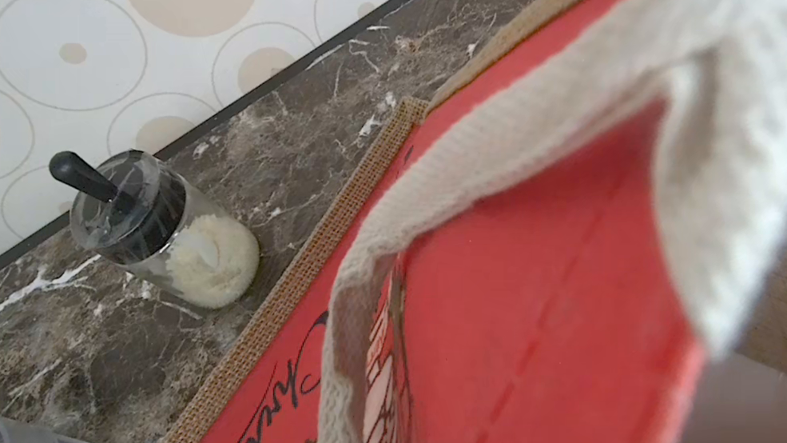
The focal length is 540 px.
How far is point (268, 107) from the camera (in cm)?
47.5
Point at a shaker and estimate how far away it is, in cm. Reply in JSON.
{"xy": [143, 217], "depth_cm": 30.8}
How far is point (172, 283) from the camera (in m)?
0.353
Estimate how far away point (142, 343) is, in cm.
40.0
